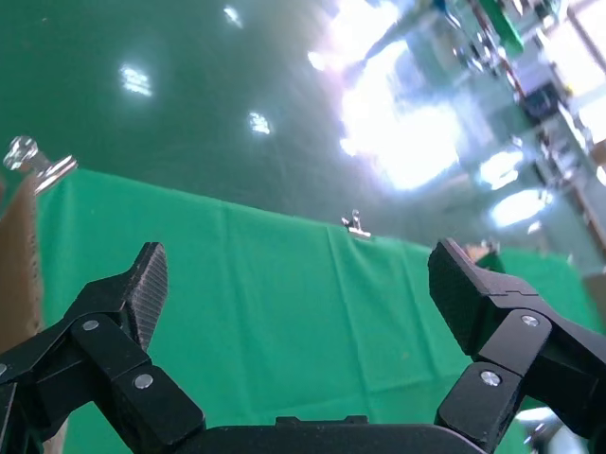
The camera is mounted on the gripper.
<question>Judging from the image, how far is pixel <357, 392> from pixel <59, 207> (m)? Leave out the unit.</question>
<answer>0.510</answer>
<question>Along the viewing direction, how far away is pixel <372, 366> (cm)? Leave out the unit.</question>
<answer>70.2</answer>
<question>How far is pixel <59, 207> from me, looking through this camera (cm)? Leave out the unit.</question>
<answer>45.2</answer>
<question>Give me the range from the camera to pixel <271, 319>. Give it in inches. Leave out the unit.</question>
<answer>23.6</answer>
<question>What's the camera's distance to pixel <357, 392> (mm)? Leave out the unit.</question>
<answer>661</answer>
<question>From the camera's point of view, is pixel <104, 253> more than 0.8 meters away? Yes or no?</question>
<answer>no</answer>
